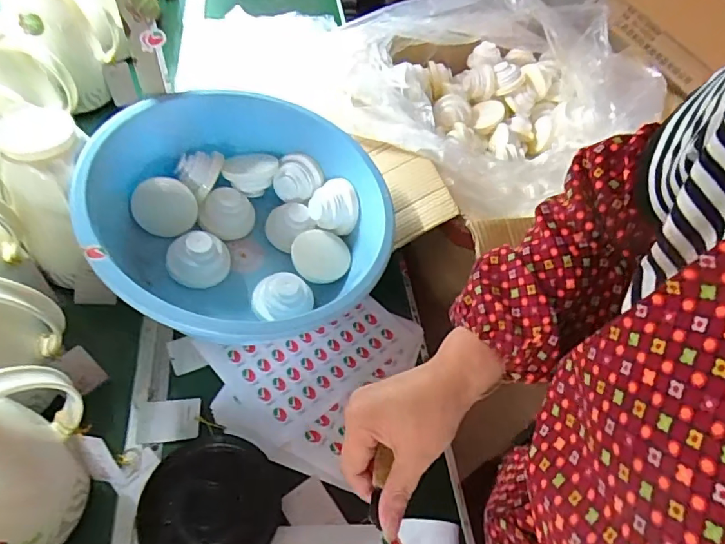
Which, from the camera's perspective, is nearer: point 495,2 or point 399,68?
point 399,68

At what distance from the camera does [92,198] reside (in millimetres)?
588

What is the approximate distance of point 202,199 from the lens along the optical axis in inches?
27.28

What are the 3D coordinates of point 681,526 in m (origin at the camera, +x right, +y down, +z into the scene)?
(0.139, 0.111, 0.219)

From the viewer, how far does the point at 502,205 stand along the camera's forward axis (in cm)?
80.8

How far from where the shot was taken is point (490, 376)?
1.277ft

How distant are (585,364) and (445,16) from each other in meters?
1.028

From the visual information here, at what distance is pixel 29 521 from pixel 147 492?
101mm

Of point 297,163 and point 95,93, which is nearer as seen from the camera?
point 297,163

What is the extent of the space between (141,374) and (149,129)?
1.050 feet

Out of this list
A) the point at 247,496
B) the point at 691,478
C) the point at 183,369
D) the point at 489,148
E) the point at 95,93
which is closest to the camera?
the point at 691,478

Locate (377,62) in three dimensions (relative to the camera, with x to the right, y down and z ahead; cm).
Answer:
(2.9, -40.9, 98.2)

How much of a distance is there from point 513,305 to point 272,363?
355mm

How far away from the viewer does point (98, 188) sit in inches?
23.98

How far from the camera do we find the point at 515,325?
14.67 inches

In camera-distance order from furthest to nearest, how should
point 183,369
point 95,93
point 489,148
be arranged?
point 489,148 > point 95,93 > point 183,369

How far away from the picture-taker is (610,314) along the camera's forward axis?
1.298 feet

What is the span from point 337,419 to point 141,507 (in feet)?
0.731

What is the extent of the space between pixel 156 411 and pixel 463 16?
3.378 feet

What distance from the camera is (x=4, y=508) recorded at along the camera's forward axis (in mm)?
418

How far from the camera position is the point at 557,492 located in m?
0.292

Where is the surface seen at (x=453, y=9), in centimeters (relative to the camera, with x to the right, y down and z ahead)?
(20.5, -59.0, 113.1)

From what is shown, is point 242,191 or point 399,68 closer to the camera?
point 242,191
